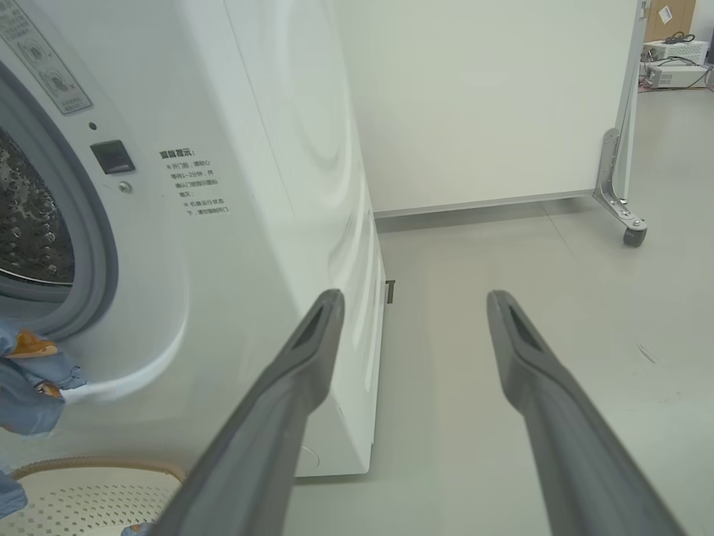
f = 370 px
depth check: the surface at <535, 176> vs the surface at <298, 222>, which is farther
The surface at <535, 176> is more distant.
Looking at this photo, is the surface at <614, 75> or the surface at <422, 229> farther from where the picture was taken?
That would be the surface at <422, 229>.
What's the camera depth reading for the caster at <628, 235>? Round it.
0.81 meters or so.
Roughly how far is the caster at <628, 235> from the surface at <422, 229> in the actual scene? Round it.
The distance is about 0.53 meters.
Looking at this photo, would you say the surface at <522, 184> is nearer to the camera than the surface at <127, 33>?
no
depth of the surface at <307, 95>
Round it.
The surface at <307, 95> sits about 0.37 meters away.
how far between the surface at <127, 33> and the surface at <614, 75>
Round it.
It's about 0.96 meters.
